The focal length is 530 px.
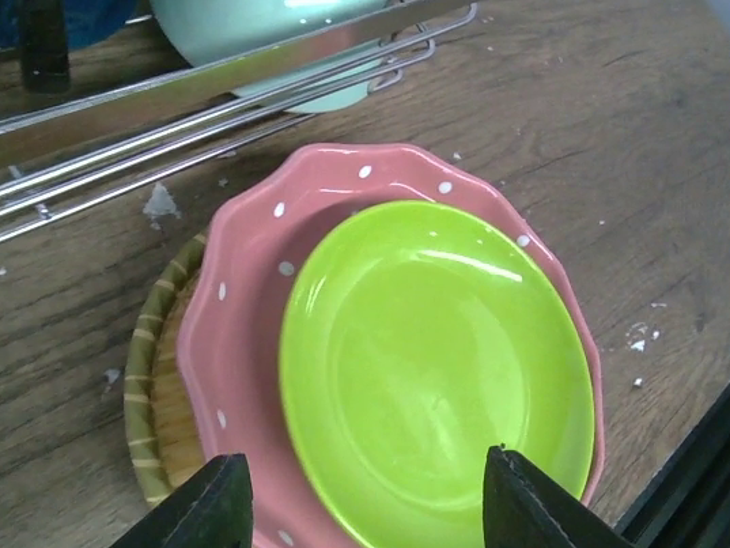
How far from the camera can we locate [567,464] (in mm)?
221

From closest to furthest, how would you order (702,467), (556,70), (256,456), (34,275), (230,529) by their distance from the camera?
(230,529) → (256,456) → (34,275) → (702,467) → (556,70)

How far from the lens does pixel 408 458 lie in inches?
7.90

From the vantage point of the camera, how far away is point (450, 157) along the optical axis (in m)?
0.325

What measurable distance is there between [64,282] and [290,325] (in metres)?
0.098

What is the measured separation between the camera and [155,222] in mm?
233

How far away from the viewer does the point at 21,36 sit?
0.556ft

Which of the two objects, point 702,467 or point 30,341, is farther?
point 702,467

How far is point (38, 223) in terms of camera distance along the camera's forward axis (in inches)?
8.37

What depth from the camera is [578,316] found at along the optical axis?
0.261 meters

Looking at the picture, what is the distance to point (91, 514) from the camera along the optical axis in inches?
7.34

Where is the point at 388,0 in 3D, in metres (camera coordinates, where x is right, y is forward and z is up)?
(0.011, 0.245, 0.125)

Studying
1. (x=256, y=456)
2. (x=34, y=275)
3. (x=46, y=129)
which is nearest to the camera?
(x=46, y=129)

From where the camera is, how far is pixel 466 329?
9.26 inches

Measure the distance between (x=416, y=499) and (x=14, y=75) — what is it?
0.242 metres

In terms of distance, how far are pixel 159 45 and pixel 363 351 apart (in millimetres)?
184

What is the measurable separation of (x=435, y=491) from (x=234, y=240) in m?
0.122

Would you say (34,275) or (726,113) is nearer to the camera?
(34,275)

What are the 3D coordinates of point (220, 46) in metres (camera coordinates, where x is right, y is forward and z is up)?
(-0.058, 0.216, 0.091)

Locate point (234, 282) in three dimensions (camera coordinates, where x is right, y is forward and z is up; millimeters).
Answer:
(-48, 196, -3)

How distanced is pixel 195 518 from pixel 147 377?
0.134 m

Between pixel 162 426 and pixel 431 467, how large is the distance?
0.334ft

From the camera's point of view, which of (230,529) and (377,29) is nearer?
(230,529)
